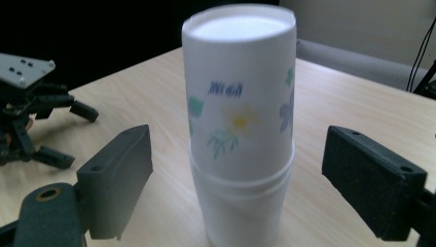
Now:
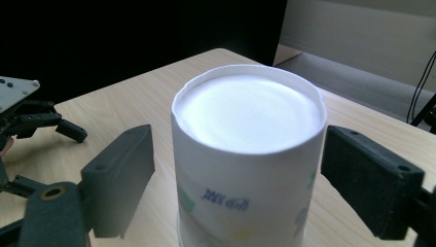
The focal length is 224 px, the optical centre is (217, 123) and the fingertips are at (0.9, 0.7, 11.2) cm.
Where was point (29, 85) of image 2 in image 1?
[46, 66]
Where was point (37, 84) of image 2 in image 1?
[53, 65]
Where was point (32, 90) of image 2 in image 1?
[49, 69]
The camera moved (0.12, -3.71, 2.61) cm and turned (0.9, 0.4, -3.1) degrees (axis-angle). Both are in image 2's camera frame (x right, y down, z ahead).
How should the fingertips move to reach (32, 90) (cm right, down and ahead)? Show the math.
In image 1: (49, 69)
Lens distortion: small
With the camera's turn undone = (49, 69) rotated by (-0.9, -0.4, 3.1) degrees = (50, 63)
Disparity in y = 63 - 90 = -27 px
Pixels from centre = 63 - 123 = -60 px
Depth = (focal length * move down - pixels from centre * move ahead) / disparity = (224 * (-3.71) - (-60) * 2.61) / (-27) = (-831.04 - (-156.6)) / (-27) = -674.44 / (-27) = 25.0 cm
Right of the camera ~ -20.9 cm
Down from the camera ~ -3.7 cm
From the fingertips = (right, down, depth) - fingertips = (-20.9, -3.7, 25.0) - (0.9, 0.7, 11.2) = (-21.8, -4.4, 13.8) cm
If I closed now, would that point be between the fingertips? no
